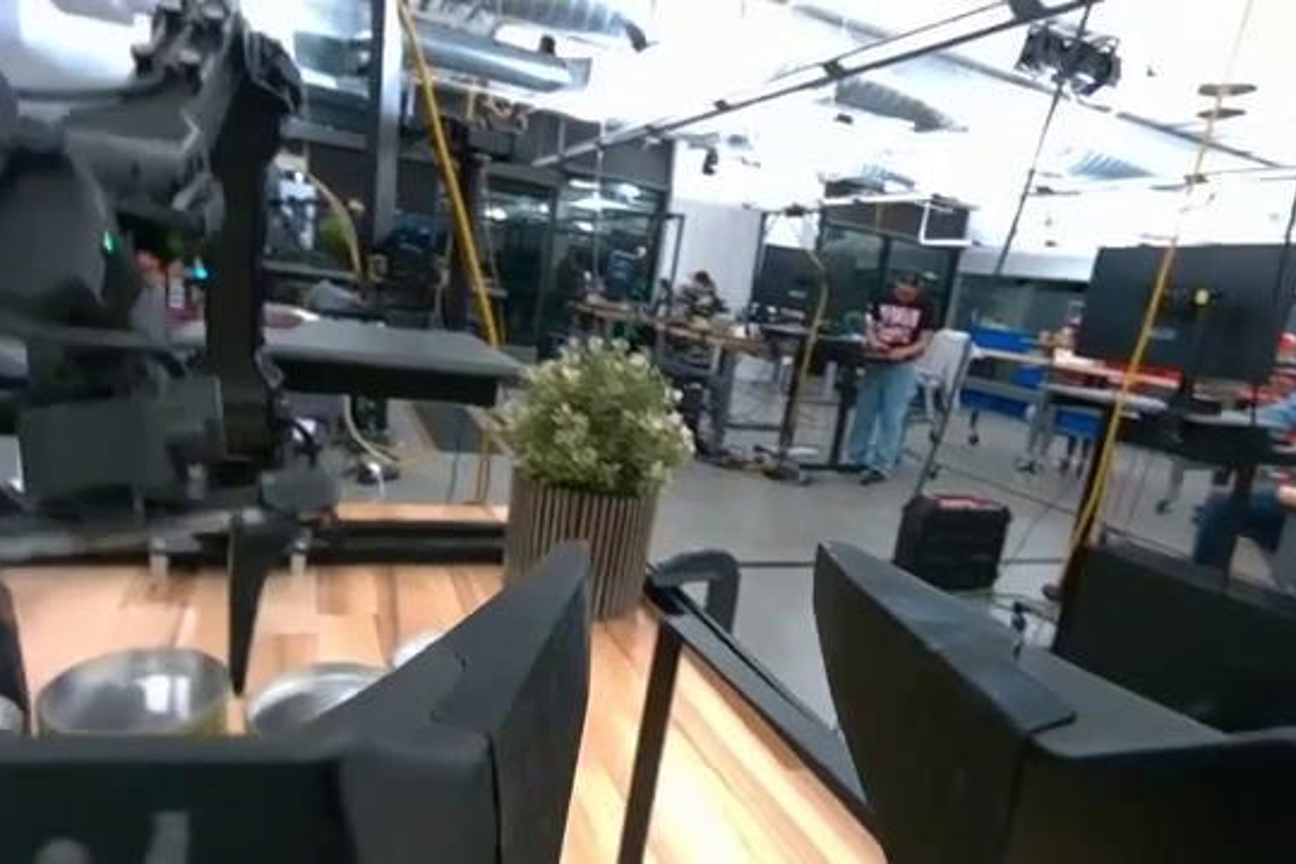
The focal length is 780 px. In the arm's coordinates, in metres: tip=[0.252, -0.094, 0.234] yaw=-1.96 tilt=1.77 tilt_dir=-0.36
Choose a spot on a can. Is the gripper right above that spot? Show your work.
Can: at (313, 687)
Where the gripper would land: below the image
Gap right in the image ≈ -0.135 m
Gap up in the image ≈ 0.222 m
Image right, in the arm's axes = (cos(yaw), sin(yaw)) = (cos(-1.96), sin(-1.96)) = (-0.379, -0.925)
Image up, in the arm's axes = (-sin(yaw), cos(yaw)) = (0.925, -0.379)
Move = gap right × image right + gap up × image up = -0.135 × (-0.379, -0.925) + 0.222 × (0.925, -0.379) = (0.257, 0.041) m
Target = tip + move = (0.252, -0.094) + (0.257, 0.041) = (0.509, -0.053) m
Distance to move = √(0.257² + 0.041²) = 0.260 m
Lined up (within 0.02 m)? 0.260 ≥ 0.02, so no
